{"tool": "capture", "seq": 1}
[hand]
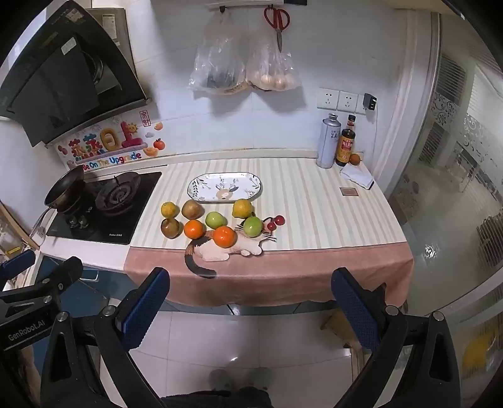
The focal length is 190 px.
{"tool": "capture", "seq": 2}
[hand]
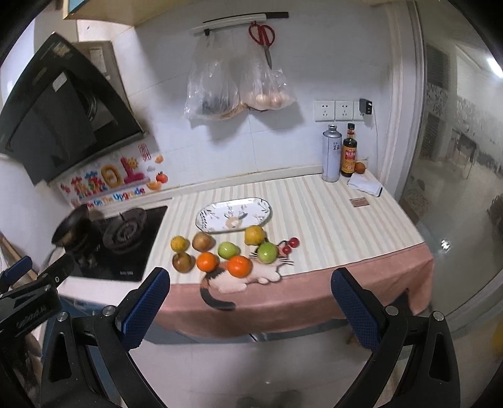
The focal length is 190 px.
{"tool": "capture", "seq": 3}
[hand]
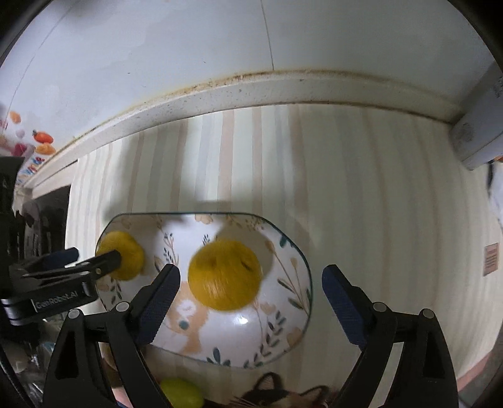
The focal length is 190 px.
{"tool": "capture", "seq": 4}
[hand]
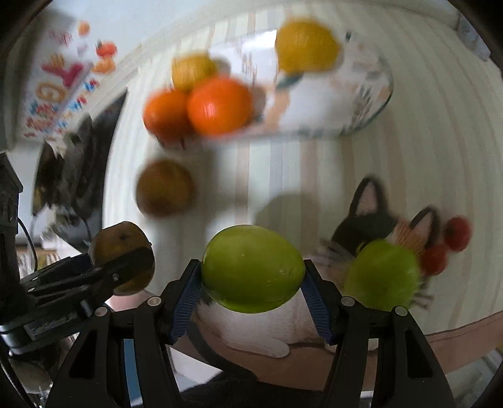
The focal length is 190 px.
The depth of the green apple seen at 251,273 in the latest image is 0.09 meters.
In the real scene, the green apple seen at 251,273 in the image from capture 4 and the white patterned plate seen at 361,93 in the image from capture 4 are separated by 0.18 meters, point to point.
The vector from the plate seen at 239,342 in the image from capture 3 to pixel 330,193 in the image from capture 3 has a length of 0.18 meters.
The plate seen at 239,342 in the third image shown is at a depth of 0.17 meters.
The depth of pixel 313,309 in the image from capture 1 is 1.12 meters.
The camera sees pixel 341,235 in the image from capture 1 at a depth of 0.58 meters.
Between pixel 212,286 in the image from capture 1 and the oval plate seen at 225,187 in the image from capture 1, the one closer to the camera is pixel 212,286 in the image from capture 1.
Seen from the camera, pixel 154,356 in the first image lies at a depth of 0.90 meters.
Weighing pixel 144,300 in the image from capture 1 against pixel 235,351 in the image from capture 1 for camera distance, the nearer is pixel 144,300 in the image from capture 1.
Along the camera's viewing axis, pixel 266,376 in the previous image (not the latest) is 0.17 meters out.
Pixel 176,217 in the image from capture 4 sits 0.22 meters from the camera.
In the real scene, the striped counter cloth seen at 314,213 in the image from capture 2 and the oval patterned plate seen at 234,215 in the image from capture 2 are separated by 0.29 meters, point to point.
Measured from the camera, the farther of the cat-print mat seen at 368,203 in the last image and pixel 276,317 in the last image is pixel 276,317 in the last image.
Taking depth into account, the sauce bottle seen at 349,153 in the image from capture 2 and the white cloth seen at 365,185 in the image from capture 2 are 0.15 meters apart.
